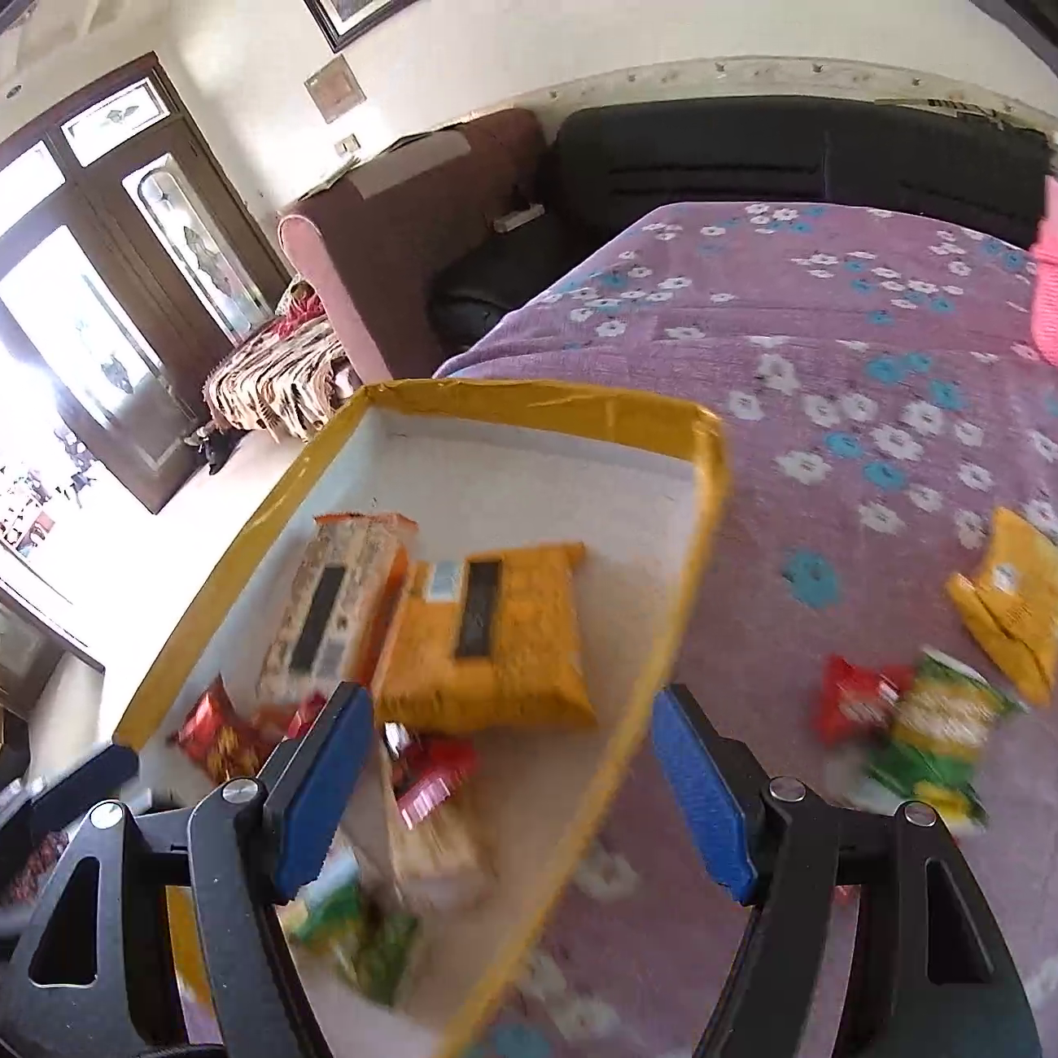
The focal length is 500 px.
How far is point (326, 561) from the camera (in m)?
0.25
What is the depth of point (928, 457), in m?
0.19
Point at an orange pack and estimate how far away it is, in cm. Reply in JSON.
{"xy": [496, 643], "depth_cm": 17.3}
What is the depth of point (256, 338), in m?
2.22
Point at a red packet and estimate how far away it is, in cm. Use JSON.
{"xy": [854, 692], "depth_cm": 14.0}
